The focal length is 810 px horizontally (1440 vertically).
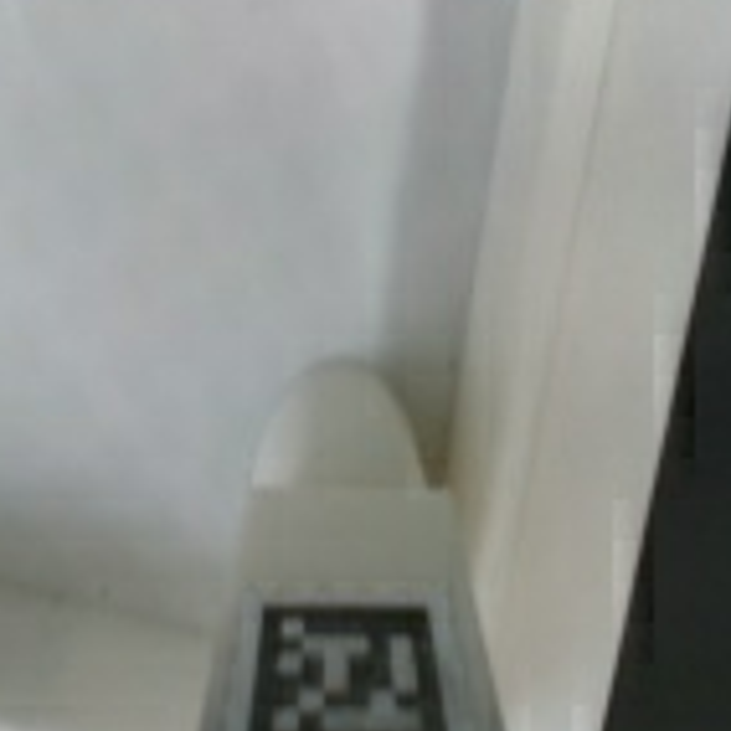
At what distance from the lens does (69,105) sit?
0.134 m

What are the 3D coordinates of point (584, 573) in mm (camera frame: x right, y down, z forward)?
(35, 19, 129)

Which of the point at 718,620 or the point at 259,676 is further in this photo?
the point at 718,620

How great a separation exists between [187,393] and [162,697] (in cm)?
3.1

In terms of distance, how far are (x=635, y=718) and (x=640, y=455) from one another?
57 millimetres

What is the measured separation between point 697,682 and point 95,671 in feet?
0.397

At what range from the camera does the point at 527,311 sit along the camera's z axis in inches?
4.72

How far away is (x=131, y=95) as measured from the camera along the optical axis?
0.134 m

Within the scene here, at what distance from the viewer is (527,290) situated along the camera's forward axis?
0.392 ft

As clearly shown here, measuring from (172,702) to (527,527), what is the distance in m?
0.065

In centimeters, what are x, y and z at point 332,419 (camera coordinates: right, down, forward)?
(-0.6, 0.5, 14.0)

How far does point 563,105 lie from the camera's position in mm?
115

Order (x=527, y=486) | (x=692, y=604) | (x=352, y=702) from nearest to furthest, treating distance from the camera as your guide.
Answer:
(x=352, y=702) → (x=527, y=486) → (x=692, y=604)

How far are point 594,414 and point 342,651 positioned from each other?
0.053 m

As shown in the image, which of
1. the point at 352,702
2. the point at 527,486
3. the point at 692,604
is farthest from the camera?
the point at 692,604

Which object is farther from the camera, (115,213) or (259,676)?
(115,213)

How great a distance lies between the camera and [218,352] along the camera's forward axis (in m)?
0.144

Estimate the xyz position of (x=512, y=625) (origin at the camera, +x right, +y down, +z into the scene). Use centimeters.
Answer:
(2.4, 2.4, 13.0)

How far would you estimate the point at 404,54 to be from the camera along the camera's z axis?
13.8cm

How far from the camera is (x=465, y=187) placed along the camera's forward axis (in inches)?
5.61

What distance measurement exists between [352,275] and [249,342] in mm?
19

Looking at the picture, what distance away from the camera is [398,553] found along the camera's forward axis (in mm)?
107
